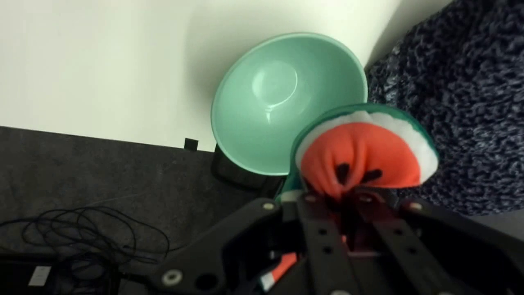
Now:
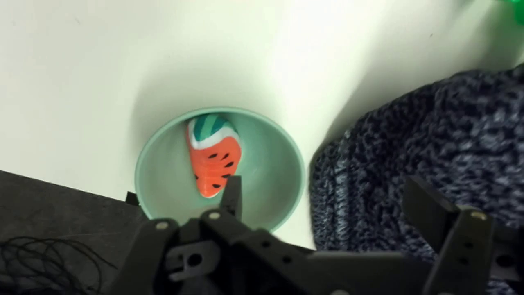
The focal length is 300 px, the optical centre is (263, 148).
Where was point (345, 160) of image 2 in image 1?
[396, 76]
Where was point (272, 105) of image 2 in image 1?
[319, 32]
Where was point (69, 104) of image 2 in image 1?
[124, 57]
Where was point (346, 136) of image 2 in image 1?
[395, 52]
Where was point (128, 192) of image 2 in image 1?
[186, 139]
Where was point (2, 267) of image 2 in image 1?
[40, 240]
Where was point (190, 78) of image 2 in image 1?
[239, 13]
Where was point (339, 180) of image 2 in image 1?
[389, 97]
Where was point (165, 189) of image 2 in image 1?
[233, 127]
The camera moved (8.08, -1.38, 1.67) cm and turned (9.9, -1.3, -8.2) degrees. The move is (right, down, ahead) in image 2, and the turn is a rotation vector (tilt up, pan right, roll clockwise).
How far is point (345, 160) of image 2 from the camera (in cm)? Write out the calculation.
In image 1: (396, 76)
Lens distortion: small
Corrected for the turn = (396, 76) rotated by (-9.9, 1.3, 8.2) degrees = (407, 148)
Parallax in x = 407 - 345 = 62 px
Pixels from centre = 407 - 263 = 144 px
Depth = (focal length * move right - pixels from centre * move ahead) / parallax = (300 * 8.08 - 144 * 1.67) / 62 = (2424 - 240.48) / 62 = 2183.52 / 62 = 35.2 cm
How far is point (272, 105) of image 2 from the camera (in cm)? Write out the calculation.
In image 1: (319, 32)
Lens distortion: small
Corrected for the turn = (319, 32) rotated by (-9.9, 1.3, 8.2) degrees = (335, 97)
Parallax in x = 335 - 272 = 63 px
Pixels from centre = 335 - 263 = 72 px
Depth = (focal length * move right - pixels from centre * move ahead) / parallax = (300 * 8.08 - 72 * 1.67) / 63 = (2424 - 120.24) / 63 = 2303.76 / 63 = 36.6 cm
